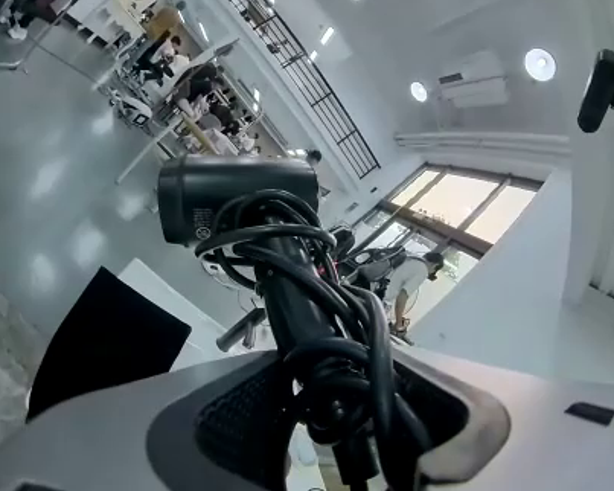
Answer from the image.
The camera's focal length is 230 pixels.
(1) What depth does the camera see pixel (543,264) at in cm? Roughly is fine. Don't use digits.
Solution: one hundred ninety-three centimetres
(2) What depth does the camera see pixel (483,116) at in cm? Roughly is fine. Don't use digits.
Solution: three hundred sixty-two centimetres
(3) What depth does the camera see pixel (223,354) at in cm? Roughly is fine. Don't use digits.
Solution: fifty-nine centimetres
(4) What depth does the camera see pixel (537,154) at in cm? Roughly is fine. Don't use digits.
Solution: two hundred sixty-two centimetres
(5) What depth does the camera see pixel (389,243) at in cm? Roughly is fine. Don't use digits.
Solution: four hundred fifty-nine centimetres
(6) What depth does the camera see pixel (354,81) at in cm? Roughly is fine. Don't use digits.
Solution: five hundred thirty-five centimetres
